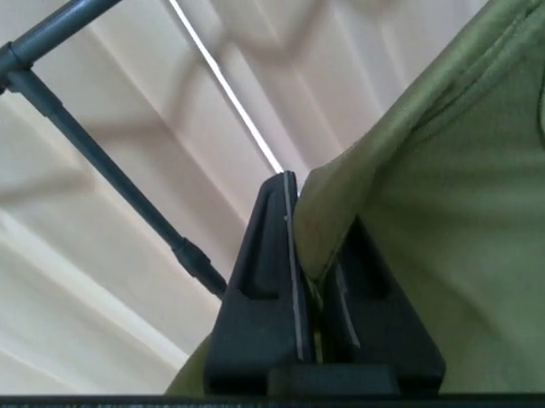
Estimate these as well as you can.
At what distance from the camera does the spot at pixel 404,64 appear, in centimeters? 59.9
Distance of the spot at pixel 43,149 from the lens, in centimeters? 55.8
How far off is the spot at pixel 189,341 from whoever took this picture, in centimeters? 80.7
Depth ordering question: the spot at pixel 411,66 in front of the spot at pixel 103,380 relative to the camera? Yes
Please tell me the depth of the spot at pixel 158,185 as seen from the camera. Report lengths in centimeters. 61.4
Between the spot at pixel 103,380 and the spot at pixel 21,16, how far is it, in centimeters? 72.4
